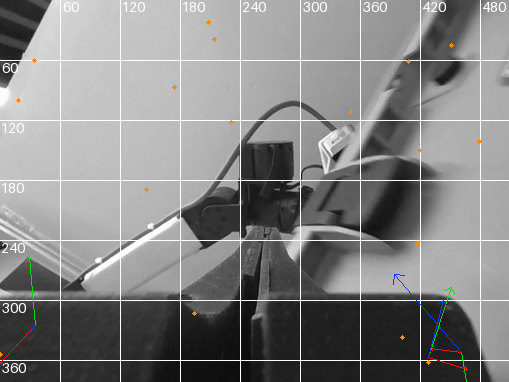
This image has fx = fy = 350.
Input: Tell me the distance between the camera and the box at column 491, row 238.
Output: 14cm
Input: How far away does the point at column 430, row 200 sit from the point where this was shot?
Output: 19cm
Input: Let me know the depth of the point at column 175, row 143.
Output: 76cm
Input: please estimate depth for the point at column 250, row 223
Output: 46cm
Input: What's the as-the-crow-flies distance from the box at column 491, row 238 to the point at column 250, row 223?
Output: 34cm
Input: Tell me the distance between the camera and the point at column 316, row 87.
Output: 69cm
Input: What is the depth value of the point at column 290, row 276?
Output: 9cm
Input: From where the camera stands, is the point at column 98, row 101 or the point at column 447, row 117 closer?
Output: the point at column 447, row 117
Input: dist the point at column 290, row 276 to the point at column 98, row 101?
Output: 79cm
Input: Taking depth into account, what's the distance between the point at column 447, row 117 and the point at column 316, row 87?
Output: 50cm
